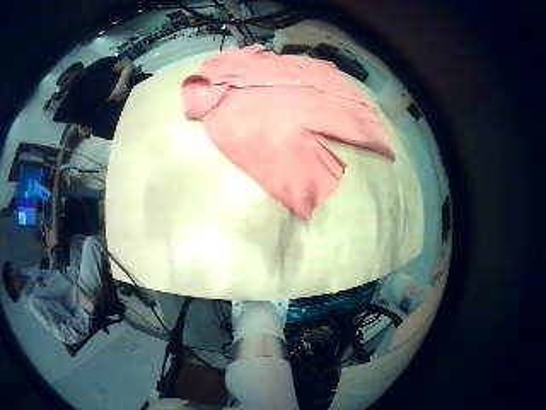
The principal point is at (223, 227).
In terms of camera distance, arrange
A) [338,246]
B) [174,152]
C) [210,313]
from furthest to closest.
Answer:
[210,313], [174,152], [338,246]

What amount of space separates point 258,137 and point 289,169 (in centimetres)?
8.6

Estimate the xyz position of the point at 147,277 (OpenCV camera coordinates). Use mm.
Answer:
(-190, 126, 279)

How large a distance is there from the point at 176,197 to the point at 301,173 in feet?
0.80

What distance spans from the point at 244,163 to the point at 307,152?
0.13m

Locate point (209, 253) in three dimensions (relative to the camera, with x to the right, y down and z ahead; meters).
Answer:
(-0.027, 0.051, 0.243)

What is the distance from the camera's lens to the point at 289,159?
20.3cm

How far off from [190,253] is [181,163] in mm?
189

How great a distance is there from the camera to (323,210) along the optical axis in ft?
0.65

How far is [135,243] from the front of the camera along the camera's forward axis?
0.28 m

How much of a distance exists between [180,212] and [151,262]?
142mm

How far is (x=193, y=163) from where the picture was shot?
0.776 feet

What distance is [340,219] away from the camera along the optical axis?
0.626ft

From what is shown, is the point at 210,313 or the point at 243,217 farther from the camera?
the point at 210,313

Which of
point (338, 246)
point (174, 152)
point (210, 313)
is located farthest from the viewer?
point (210, 313)

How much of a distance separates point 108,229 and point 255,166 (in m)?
0.43

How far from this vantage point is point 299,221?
0.682 feet

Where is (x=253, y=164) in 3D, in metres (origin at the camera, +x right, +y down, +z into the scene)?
(0.055, -0.115, 0.216)

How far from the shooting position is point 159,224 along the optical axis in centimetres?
26.0

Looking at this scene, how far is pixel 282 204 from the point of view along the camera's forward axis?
20.7cm

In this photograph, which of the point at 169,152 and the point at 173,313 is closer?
the point at 169,152

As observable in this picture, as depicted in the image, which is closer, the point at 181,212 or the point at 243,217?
the point at 243,217

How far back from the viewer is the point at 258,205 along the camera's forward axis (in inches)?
8.66
